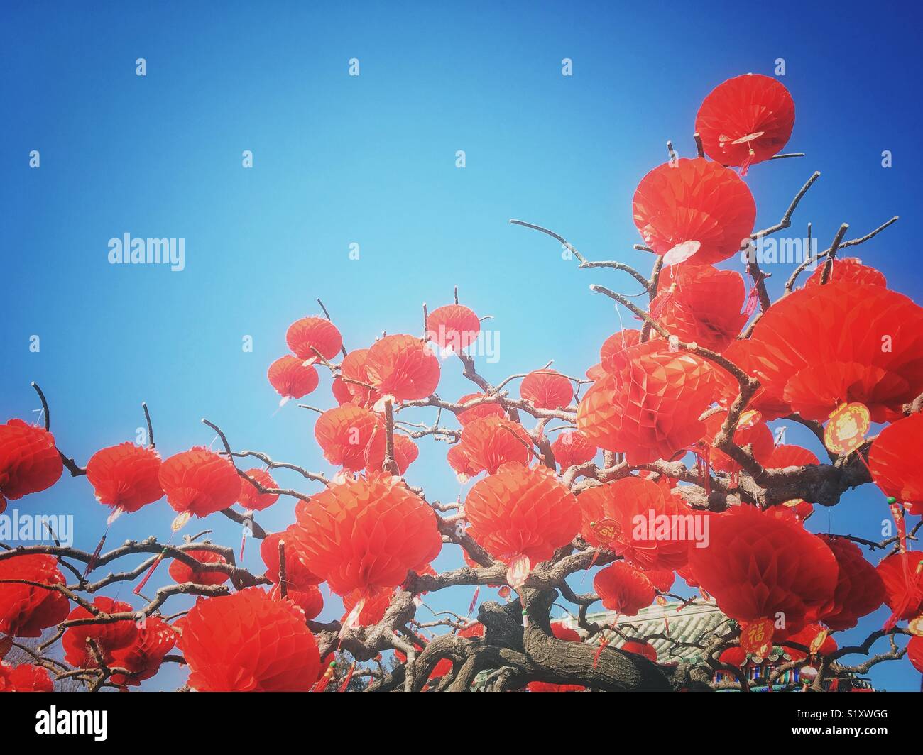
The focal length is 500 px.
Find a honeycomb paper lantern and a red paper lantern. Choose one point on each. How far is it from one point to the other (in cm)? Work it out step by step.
Honeycomb paper lantern: at (368, 533), depth: about 93.8 cm
Red paper lantern: at (765, 570), depth: about 91.0 cm
Gap in the image plane: about 73.3 cm
Depth gap = 93.8 - 91.0 = 2.8 cm
Straight-line distance = sqrt(gap in the image plane^2 + depth gap^2) = sqrt(73.3^2 + 2.8^2) = 73.4 cm
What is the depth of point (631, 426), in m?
0.828
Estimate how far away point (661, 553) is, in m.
1.170
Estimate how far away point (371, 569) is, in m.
0.945
